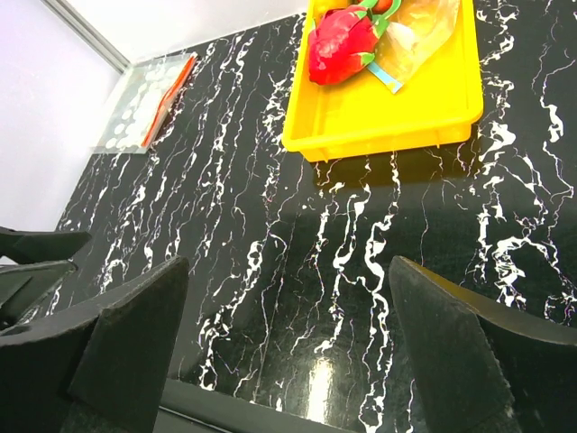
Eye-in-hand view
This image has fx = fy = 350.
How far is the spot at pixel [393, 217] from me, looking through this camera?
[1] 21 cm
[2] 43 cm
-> 2
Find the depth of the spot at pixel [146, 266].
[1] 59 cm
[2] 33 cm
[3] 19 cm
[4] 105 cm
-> 1
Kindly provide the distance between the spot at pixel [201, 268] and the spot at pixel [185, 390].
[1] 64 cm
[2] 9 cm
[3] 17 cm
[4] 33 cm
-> 3
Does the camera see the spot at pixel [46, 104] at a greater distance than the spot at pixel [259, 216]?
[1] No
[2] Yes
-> 2
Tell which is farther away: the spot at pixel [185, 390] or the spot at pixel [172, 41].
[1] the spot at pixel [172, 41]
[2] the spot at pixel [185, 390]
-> 1
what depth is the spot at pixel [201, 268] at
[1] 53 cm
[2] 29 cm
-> 1
